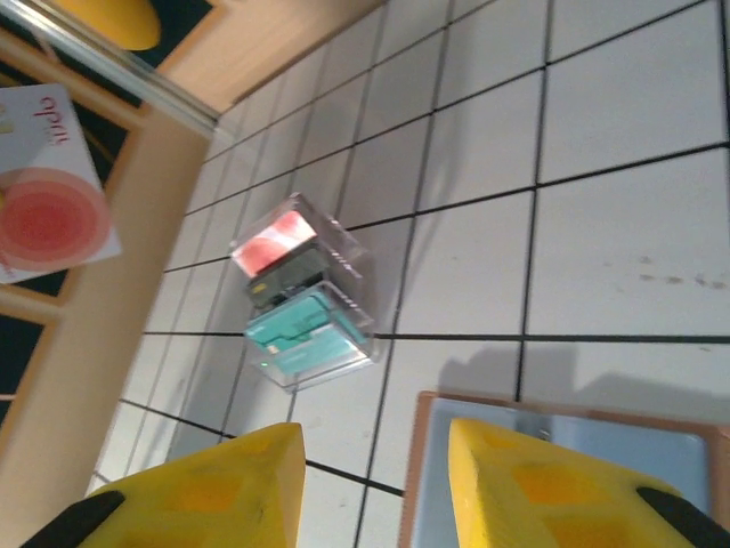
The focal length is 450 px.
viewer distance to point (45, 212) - 20.4 centimeters
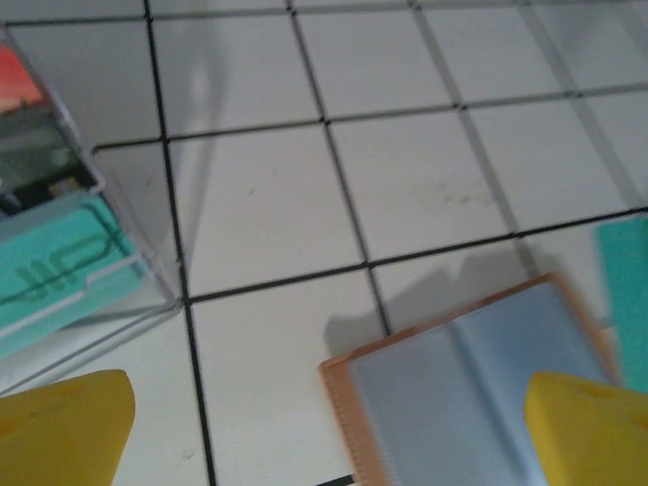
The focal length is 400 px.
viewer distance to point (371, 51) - 28.9 centimeters
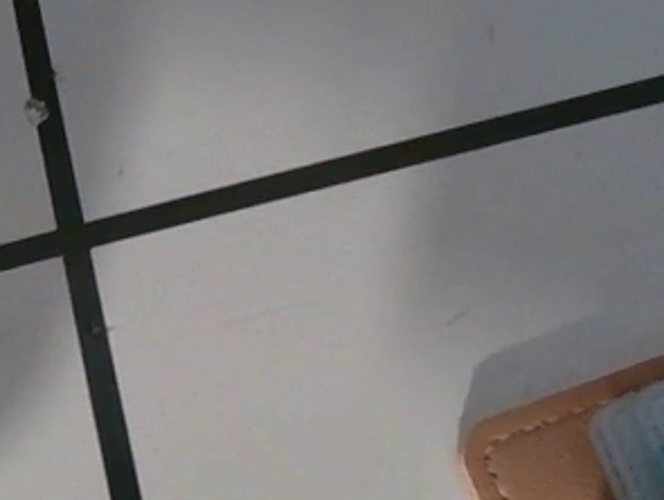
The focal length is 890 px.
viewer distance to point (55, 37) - 13.0 centimeters
